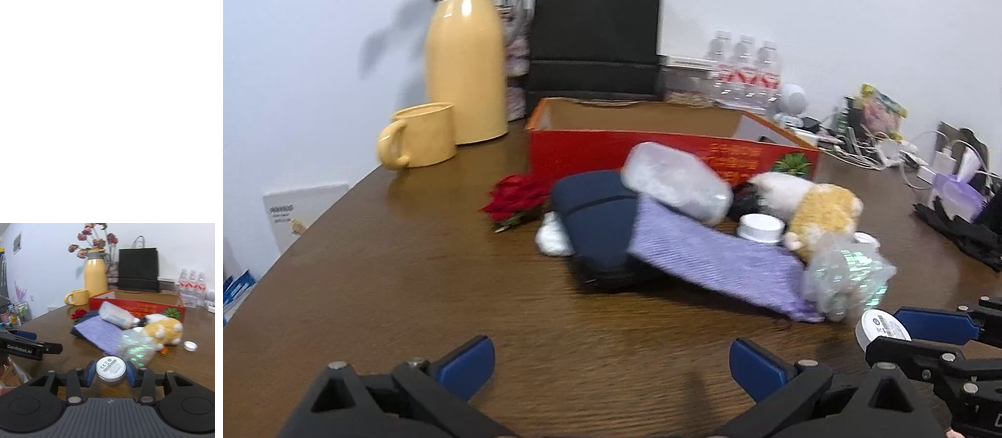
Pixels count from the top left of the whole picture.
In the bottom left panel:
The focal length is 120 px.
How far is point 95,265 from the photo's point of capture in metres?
0.623

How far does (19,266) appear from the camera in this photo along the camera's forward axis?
1.431m

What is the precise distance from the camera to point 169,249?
595 mm

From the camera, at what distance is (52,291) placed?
125.0 cm

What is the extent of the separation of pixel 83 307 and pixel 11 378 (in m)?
1.011

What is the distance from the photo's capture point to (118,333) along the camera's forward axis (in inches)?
11.89

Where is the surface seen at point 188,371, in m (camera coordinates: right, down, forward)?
(0.147, 0.075, 0.180)

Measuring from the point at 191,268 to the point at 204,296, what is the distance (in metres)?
0.195

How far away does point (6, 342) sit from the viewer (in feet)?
0.374

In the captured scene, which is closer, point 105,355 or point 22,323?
point 105,355

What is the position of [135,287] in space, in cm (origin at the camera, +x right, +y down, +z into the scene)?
(17.4, -26.7, 71.4)

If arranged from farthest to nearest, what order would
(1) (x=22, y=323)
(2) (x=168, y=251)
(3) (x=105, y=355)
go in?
(1) (x=22, y=323)
(2) (x=168, y=251)
(3) (x=105, y=355)

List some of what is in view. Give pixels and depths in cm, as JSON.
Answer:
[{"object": "white lid", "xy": [190, 346], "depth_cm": 23.3}, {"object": "barcode label", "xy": [112, 363], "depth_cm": 14.5}, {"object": "brown table", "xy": [202, 366], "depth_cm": 18.3}]

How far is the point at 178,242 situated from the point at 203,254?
17.9 centimetres

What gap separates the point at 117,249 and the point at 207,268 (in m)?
0.645

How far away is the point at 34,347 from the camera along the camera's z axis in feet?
0.445

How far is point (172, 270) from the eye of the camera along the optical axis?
65.3 centimetres

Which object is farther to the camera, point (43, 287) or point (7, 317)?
point (7, 317)
